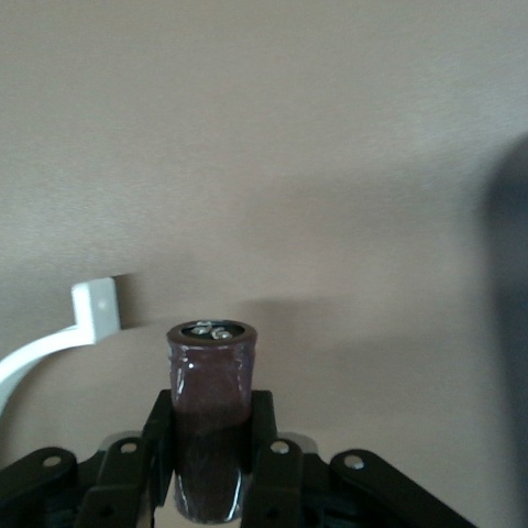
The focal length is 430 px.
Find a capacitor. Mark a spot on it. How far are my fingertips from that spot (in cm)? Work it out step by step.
Where the fingertips would meet: pixel (214, 429), depth ≈ 16.4 cm
Capacitor: pixel (211, 413), depth ≈ 13.5 cm
Forward = object depth − fingertip depth = 13.5 − 16.4 = -2.9 cm
Right of the fingertips ≈ 0.1 cm
Down from the fingertips ≈ -1.6 cm
Total distance = √(forward² + right² + down²) = √((-2.9)² + 0.1² + (-1.6)²) = 3.3 cm
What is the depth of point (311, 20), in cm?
17.3
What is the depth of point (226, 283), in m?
0.191
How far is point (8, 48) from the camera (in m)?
0.185
